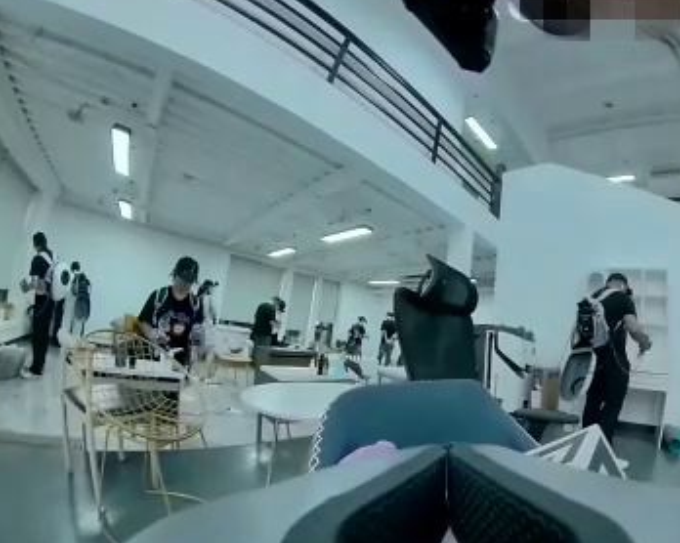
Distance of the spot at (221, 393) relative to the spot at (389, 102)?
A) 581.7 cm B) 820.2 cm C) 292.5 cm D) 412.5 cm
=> D)
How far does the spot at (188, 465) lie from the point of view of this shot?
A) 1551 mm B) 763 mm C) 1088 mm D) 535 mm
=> A)
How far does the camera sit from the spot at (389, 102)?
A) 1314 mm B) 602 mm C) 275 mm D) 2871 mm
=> D)
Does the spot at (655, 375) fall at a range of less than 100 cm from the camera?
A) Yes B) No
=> B)
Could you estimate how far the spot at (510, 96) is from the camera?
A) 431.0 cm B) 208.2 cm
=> A)
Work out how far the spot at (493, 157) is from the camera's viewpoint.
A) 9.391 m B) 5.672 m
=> B)
